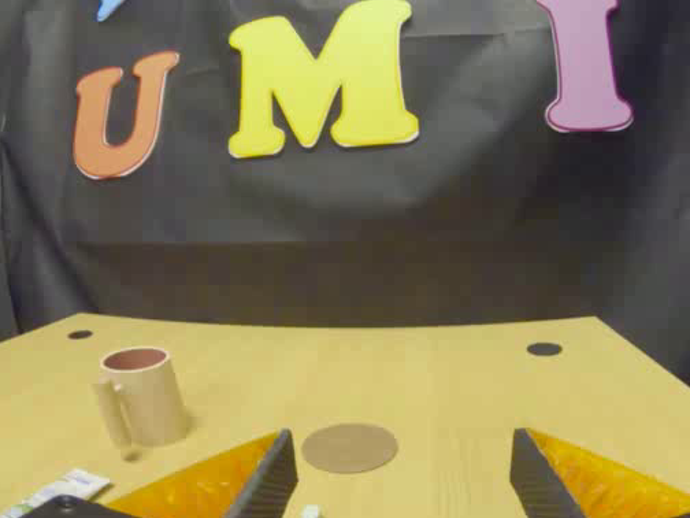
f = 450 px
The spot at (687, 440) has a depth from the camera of 27 cm.
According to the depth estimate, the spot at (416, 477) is 31 cm from the camera.
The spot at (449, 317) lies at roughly 70 cm from the camera.
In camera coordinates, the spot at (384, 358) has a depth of 57 cm.
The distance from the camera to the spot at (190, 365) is 58 cm.
